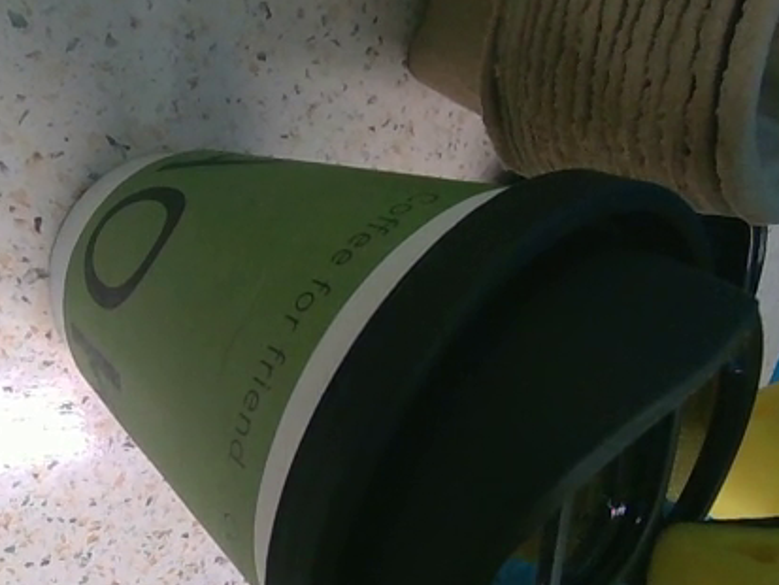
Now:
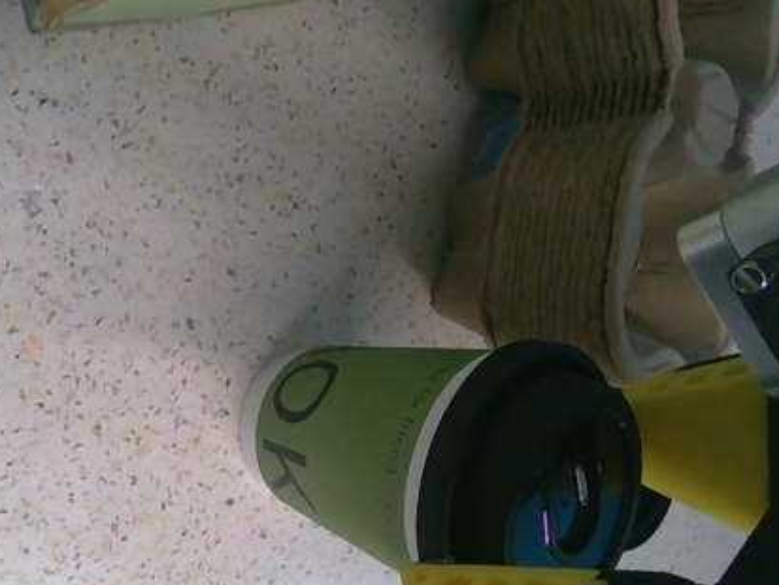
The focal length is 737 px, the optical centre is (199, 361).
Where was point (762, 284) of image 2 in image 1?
moved
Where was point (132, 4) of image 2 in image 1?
out of view
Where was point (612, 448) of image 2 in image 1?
moved
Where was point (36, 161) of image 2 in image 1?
out of view
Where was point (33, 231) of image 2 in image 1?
out of view
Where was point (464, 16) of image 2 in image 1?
out of view
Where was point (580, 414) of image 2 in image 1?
moved
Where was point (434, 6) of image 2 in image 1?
out of view
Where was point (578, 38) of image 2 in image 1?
out of view
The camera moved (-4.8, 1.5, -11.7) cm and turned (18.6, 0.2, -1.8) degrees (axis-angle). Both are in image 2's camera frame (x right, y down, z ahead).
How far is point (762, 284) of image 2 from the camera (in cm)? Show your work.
In image 1: it moved, so can't triangulate
Depth by eye ~ 13.5 cm
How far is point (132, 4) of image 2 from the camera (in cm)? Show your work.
In image 1: out of view, so can't triangulate
Depth by eye ~ 20.8 cm
